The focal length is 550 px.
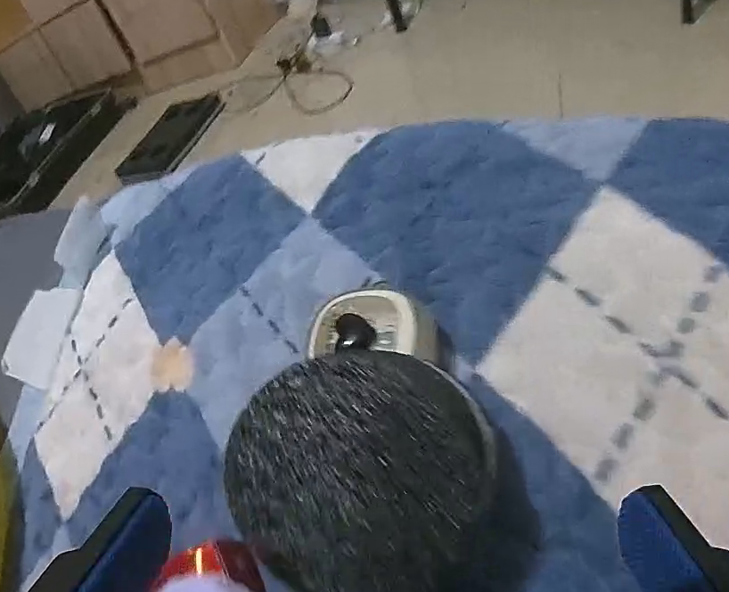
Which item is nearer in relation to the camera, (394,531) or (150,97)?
(394,531)

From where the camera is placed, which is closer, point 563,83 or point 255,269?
point 255,269

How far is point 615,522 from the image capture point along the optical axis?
0.187 metres

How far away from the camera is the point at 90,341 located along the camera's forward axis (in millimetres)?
351

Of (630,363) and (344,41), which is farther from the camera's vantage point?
(344,41)

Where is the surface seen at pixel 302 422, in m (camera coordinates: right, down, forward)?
(-0.020, 0.040, 0.177)

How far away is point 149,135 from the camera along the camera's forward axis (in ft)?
5.012

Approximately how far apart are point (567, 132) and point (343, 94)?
3.906ft

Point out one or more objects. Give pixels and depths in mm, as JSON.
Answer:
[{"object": "speaker", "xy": [360, 482], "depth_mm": 168}]

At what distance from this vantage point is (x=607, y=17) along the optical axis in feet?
4.308

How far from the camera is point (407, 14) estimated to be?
1.612 meters

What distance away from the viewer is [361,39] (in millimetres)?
1586

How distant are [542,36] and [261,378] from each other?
4.521ft

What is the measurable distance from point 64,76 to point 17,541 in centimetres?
210.1

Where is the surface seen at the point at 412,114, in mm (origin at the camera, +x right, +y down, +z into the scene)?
(108, -421, 1253)

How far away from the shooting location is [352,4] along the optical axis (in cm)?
180.2

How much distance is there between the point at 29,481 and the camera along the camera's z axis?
11.86 inches

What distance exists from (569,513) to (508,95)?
1.170 meters
